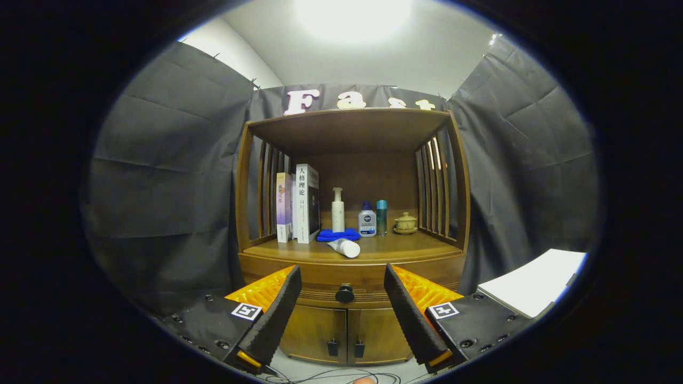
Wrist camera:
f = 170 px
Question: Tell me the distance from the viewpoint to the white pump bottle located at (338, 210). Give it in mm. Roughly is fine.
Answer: 598 mm

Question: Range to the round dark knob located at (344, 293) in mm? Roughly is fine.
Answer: 307 mm

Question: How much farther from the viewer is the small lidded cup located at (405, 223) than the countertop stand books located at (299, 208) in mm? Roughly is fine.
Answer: 90 mm

